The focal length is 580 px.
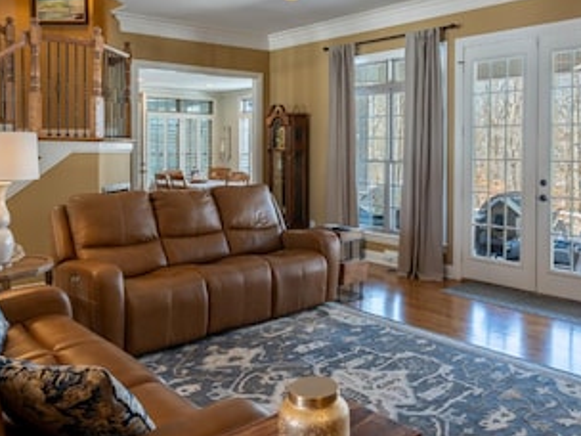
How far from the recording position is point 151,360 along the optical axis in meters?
3.68

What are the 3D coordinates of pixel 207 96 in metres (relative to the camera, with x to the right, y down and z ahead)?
(-1.78, -2.69, 12.74)

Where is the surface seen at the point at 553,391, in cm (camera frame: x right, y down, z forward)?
(138, 90, 303)

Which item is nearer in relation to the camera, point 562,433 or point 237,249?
point 562,433

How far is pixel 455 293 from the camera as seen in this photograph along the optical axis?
505 centimetres

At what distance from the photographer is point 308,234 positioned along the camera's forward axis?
4.75 m

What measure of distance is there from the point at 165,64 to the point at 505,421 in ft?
17.8

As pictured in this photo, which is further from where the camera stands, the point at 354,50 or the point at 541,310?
the point at 354,50

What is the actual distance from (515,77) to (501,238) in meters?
1.46

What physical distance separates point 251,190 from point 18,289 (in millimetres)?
2132

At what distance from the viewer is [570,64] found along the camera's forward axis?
4518 mm

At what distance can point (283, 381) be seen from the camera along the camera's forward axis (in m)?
3.30

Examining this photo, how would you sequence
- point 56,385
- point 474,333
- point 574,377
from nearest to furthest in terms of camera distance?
point 56,385
point 574,377
point 474,333

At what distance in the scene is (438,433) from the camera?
105 inches

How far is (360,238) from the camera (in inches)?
212

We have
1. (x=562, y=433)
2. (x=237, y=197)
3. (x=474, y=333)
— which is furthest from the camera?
(x=237, y=197)

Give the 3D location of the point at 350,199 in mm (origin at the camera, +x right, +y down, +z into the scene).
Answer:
(696, -220, 6522)

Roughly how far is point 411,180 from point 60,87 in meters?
3.93

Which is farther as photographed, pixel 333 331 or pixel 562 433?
pixel 333 331

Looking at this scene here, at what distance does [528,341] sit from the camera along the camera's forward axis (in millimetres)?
3798

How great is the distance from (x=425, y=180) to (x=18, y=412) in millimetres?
4625

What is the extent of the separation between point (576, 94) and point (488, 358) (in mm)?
2410

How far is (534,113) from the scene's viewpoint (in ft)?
15.8
